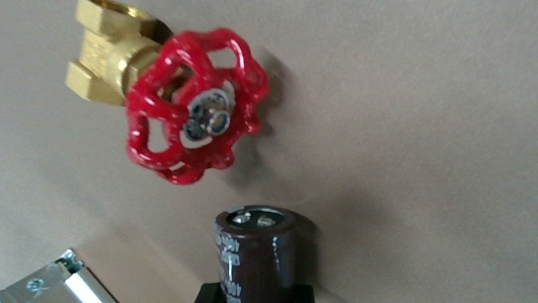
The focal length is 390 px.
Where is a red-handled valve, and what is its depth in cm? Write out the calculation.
Pixel: (204, 117)
Edge pixels: (149, 168), (245, 43)
Size in pixels = sqrt((245 - 149)**2 + (168 - 43)**2) = 158 px
True size ~ 4.7 cm
Distance from the camera = focal length * true size / size in pixels = 390 * 4.7 / 158 = 11.6 cm
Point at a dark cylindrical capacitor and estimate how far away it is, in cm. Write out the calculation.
Pixel: (255, 234)
Edge pixels: (224, 294), (293, 294)
Size in pixels = 293 - 224 = 69 px
True size ~ 2.5 cm
Distance from the camera = focal length * true size / size in pixels = 390 * 2.5 / 69 = 14.1 cm
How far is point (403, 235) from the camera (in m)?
0.14
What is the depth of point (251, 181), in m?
0.16
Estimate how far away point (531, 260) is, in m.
0.13
